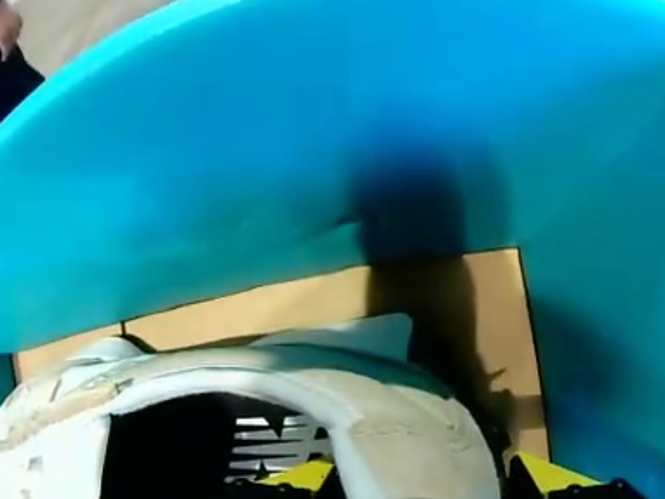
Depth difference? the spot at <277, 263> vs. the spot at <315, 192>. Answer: Roughly 4.8 centimetres
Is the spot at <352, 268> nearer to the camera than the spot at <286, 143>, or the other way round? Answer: The spot at <286, 143>
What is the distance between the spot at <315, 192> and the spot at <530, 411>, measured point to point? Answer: Roughly 14.0 centimetres
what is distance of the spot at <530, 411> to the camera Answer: Roughly 14.2 centimetres
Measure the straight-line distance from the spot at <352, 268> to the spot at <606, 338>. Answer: Roughly 11.0 centimetres
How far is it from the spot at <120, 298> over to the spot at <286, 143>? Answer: Roughly 11.9 centimetres
